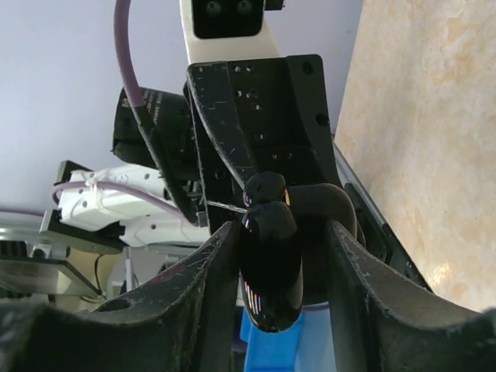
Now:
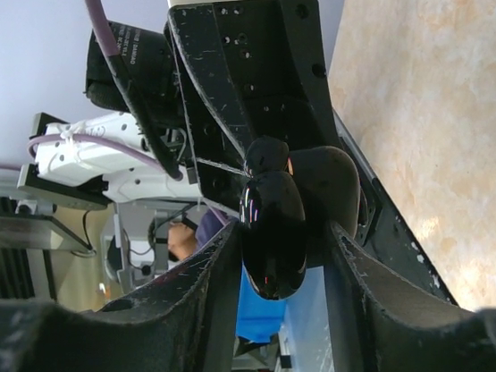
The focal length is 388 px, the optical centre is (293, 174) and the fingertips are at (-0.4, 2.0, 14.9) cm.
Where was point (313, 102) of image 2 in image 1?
[316, 147]
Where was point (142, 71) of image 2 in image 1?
[163, 129]
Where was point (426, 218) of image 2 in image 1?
[437, 264]
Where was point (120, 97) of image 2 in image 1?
[146, 148]
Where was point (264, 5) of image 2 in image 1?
[273, 64]
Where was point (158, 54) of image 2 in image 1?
[178, 114]
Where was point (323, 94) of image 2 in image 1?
[325, 140]
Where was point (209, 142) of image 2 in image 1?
[219, 186]
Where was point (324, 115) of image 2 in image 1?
[326, 158]
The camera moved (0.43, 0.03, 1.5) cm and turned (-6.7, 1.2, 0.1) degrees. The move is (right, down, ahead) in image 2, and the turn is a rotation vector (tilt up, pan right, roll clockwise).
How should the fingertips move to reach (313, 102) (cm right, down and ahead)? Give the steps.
Match in image 1: (316, 147)
Lens distortion: small
With the camera's turn undone = (316, 147) rotated by (6.7, -1.2, -0.1) degrees = (308, 101)
Shift in x = 308 − 313 = -5 px, too small to triangulate
Estimated depth ≈ 18.9 cm
Right of the camera = (x − centre x) × depth ÷ focal length = (313 − 293) × 18.9 ÷ 388 = 1.0 cm
Down from the camera = (y − centre y) × depth ÷ focal length = (102 − 174) × 18.9 ÷ 388 = -3.5 cm
Offset = (right, down, depth) − fingertips = (1.0, -3.5, 18.9) − (-0.4, 2.0, 14.9) = (1.4, -5.5, 4.0) cm
Is that point where the fingertips would close? no
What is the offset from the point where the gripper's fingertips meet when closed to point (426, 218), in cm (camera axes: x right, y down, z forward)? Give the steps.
Match in image 1: (437, 264)
Lens distortion: small
With the camera's turn undone = (437, 264) rotated by (6.7, -1.2, -0.1) degrees = (425, 217)
Shift in x = 425 − 426 = -1 px, too small to triangulate
Estimated depth ≈ 37.9 cm
Right of the camera = (x − centre x) × depth ÷ focal length = (426 − 293) × 37.9 ÷ 388 = 13.0 cm
Down from the camera = (y − centre y) × depth ÷ focal length = (218 − 174) × 37.9 ÷ 388 = 4.3 cm
Offset = (right, down, depth) − fingertips = (13.0, 4.3, 37.9) − (-0.4, 2.0, 14.9) = (13.4, 2.3, 23.0) cm
Is that point where the fingertips would close? no
